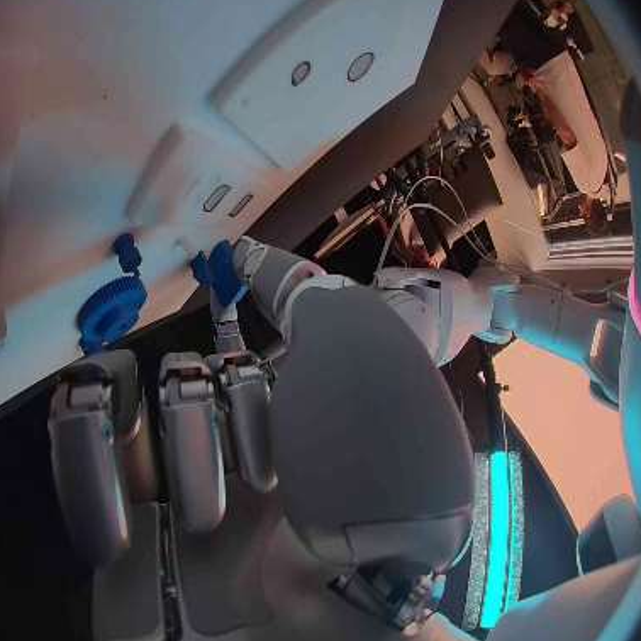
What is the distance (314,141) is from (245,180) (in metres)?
0.065

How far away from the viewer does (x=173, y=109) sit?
0.066 meters

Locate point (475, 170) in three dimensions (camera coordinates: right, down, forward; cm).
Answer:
(91.9, -68.8, 107.5)

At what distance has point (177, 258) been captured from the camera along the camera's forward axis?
0.566ft

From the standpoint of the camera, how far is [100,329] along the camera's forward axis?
0.123 meters

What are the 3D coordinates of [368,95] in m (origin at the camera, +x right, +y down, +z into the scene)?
(0.043, -0.141, 0.147)

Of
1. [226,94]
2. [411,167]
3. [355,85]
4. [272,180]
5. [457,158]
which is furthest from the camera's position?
[457,158]

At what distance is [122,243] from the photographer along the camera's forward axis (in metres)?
0.098

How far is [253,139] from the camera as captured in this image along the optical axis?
11.5 cm

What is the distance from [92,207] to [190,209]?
0.065m

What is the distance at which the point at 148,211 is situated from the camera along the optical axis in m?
0.096

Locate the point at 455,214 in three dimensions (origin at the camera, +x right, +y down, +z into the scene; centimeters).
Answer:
(75.3, -46.3, 111.3)

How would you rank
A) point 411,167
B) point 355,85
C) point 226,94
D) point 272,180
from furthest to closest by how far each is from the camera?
point 411,167
point 272,180
point 355,85
point 226,94

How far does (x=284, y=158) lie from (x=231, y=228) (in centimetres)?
7.7

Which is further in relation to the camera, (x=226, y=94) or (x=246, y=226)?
(x=246, y=226)

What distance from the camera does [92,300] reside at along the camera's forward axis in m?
0.107

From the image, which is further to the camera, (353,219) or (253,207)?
(353,219)

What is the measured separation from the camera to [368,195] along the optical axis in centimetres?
141.4

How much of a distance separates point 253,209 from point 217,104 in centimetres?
12.5

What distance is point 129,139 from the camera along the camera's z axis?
0.059 metres

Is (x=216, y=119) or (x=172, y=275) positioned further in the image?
(x=172, y=275)

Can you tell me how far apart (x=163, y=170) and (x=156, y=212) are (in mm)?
25

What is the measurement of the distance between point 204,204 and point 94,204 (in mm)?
73
